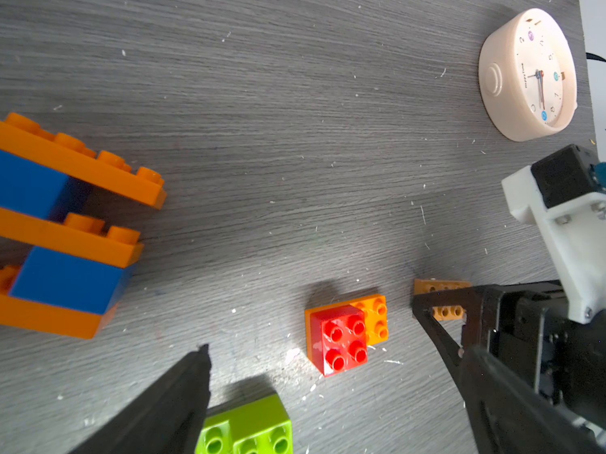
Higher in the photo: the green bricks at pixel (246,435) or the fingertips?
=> The fingertips are higher in the photo.
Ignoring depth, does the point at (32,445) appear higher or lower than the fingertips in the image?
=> The point at (32,445) is lower in the image.
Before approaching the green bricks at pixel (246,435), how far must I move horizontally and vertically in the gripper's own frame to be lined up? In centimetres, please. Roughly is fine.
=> Go 4 centimetres to the left and 7 centimetres down.
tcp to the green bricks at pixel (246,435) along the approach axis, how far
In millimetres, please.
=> Roughly 17 millimetres ahead of the tips.
